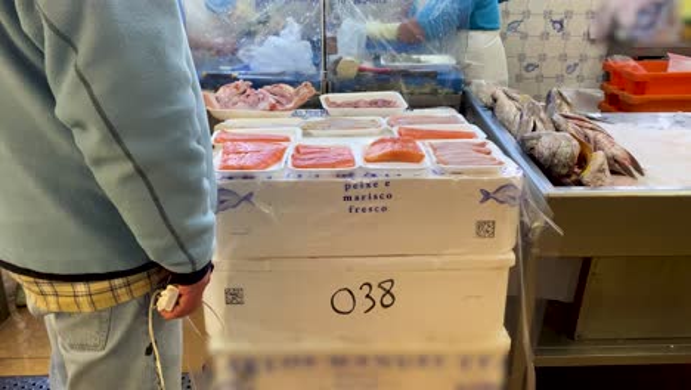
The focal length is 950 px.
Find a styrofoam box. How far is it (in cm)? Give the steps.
Location: (358, 300)
Opposite edges: (207, 300), (505, 294)
Size in the image = √((505 − 207)² + (300 − 294)²) = 298 px
Real size ≈ 61.4 cm
Depth = focal length × real size / size in the image = 950 × 61.4 / 298 = 195.7 cm
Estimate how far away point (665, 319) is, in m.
2.10
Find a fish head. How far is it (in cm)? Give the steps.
Location: (552, 151)
Opposite edges: (521, 138), (576, 161)
Size in the image = √((576 − 521)² + (161 − 138)²) = 60 px
Real size ≈ 12.4 cm
Depth = focal length × real size / size in the image = 950 × 12.4 / 60 = 196.3 cm
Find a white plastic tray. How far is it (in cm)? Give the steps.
Location: (446, 129)
Opposite edges: (394, 127), (486, 135)
Size in the image = √((486 − 394)² + (135 − 127)²) = 92 px
Real size ≈ 20.6 cm
Depth = focal length × real size / size in the image = 950 × 20.6 / 92 = 212.7 cm
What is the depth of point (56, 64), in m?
1.40
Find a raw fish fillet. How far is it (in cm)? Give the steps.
Location: (434, 133)
Opposite edges: (399, 132), (476, 135)
Size in the image = √((476 − 399)² + (135 − 132)²) = 77 px
Real size ≈ 16.8 cm
Depth = focal length × real size / size in the image = 950 × 16.8 / 77 = 207.3 cm
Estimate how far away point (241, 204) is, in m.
1.86
